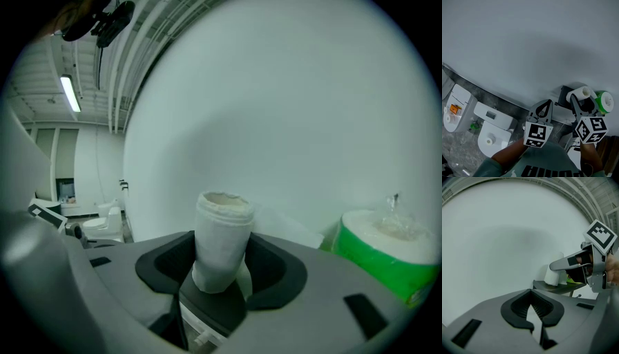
- Estimate, in the real 3D scene, the distance from the spot at pixel (197, 252) to the old roll at (219, 238).
- Straight line: 0.036 meters.
- depth from camera for the old roll at (219, 238)
- 0.076 meters, roughly.
- does the spot at pixel (177, 215) exceed 0.5 meters in distance from the camera
Write 1 for yes and 0 for no.
- 0
- How far off is the spot at pixel (308, 131) from whoever took this picture?
- 0.075 meters, roughly.
- does the spot at pixel (197, 252) sit closer to the lens than the spot at pixel (291, 245) does
Write 1 for yes and 0 for no.
- 0
- Where along the depth axis is the spot at pixel (252, 181), counting from the camera?
- About 0.115 meters from the camera.
